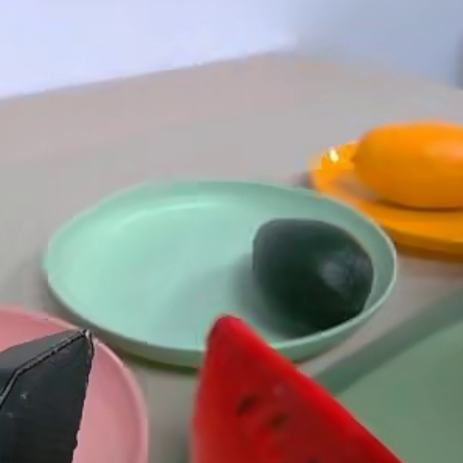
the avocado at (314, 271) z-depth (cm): 29.1
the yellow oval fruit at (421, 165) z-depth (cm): 41.0
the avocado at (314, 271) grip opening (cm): 6.3
